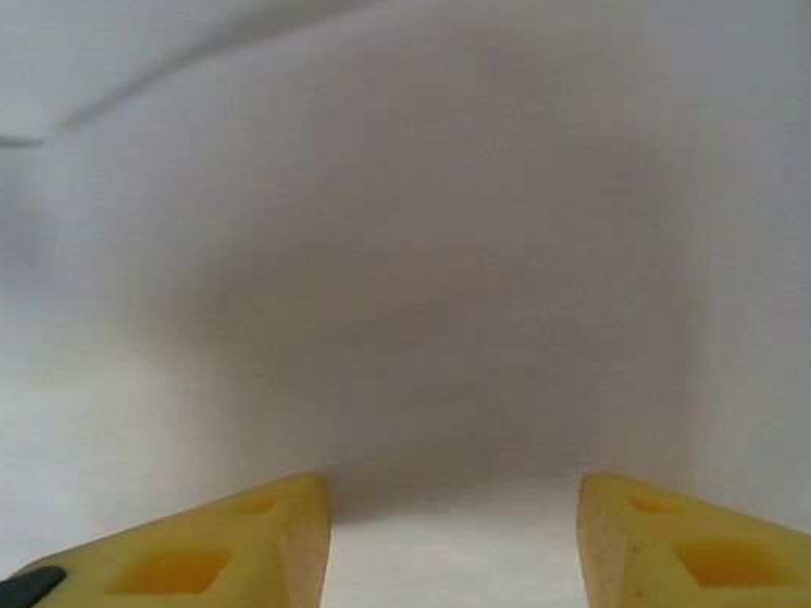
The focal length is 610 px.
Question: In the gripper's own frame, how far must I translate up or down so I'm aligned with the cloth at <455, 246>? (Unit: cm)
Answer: up 3.7

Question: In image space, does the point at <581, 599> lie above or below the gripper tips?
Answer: below

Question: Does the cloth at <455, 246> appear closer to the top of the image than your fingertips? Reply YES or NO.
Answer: YES

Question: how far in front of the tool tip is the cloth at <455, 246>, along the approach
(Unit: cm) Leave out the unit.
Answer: 1.5

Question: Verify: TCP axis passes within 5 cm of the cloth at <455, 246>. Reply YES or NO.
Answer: YES

